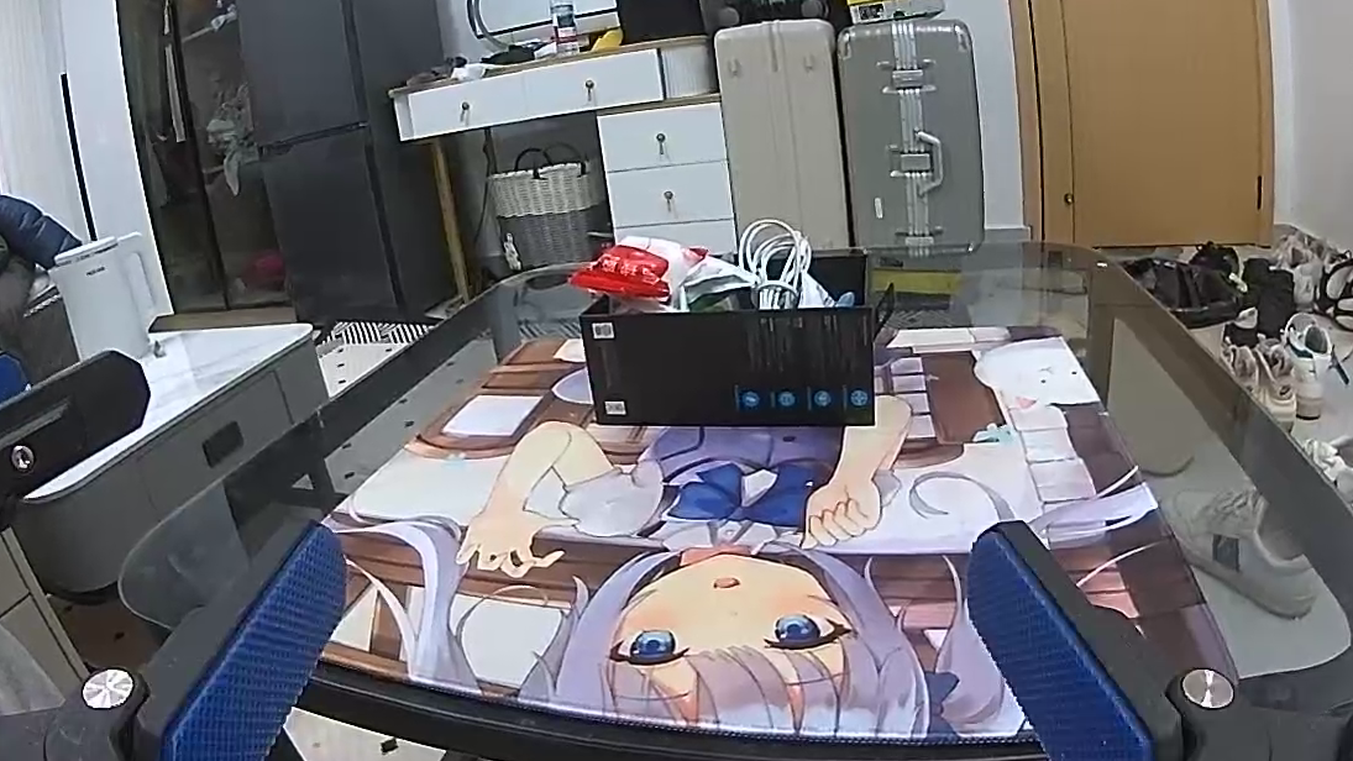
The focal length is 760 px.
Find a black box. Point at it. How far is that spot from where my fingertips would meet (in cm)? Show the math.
Where the fingertips would meet: at (664, 525), depth ≈ 12.9 cm
Black box: at (714, 367), depth ≈ 45.2 cm
Forward = object depth − fingertip depth = 45.2 − 12.9 = 32.3 cm
Right of the fingertips ≈ 3.3 cm
Down from the fingertips ≈ -0.6 cm
Straight-line distance = √(forward² + right² + down²) = √(32.3² + 3.3² + (-0.6)²) = 32.5 cm
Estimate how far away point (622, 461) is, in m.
0.437
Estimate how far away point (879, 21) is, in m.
1.816
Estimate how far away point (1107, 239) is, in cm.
217.4
